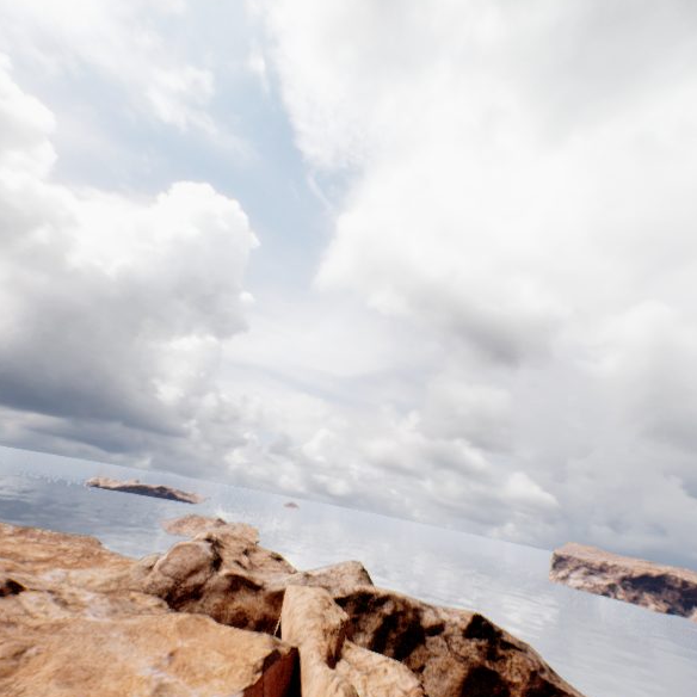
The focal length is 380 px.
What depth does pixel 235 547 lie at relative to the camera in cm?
5485

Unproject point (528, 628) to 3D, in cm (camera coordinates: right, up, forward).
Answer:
(3587, -5716, 7687)

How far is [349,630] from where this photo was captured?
103 ft

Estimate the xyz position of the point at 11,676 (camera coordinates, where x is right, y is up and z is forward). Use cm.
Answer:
(-1591, -1561, 1725)

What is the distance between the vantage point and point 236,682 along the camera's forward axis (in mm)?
20068

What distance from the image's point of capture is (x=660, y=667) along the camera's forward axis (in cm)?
6903

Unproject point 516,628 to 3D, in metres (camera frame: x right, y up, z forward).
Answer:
(32.71, -55.85, 75.05)

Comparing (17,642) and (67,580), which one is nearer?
(17,642)

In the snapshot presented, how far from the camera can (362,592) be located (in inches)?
1563

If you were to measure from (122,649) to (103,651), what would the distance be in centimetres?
97

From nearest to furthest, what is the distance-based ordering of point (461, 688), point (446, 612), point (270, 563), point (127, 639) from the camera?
point (127, 639) → point (461, 688) → point (446, 612) → point (270, 563)

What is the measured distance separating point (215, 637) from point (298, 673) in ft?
20.5

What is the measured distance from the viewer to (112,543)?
75.4 metres

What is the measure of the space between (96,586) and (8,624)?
1782 centimetres

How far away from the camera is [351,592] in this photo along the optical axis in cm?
3954

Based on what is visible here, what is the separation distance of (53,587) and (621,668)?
84134 mm

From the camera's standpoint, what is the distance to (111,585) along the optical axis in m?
36.2

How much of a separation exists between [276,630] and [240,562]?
10945 millimetres

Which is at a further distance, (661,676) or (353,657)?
(661,676)

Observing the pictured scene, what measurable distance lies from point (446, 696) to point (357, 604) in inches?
420

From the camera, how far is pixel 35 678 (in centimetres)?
1715

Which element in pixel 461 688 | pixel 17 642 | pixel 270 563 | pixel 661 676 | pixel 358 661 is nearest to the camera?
pixel 17 642

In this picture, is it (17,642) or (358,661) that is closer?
(17,642)
